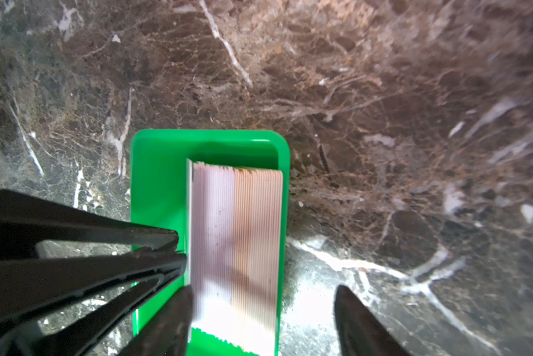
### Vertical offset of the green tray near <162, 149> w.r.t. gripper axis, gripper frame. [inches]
up by 1.8 in

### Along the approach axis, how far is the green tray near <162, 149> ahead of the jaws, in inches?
2.5 in

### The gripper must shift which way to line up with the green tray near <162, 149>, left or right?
left

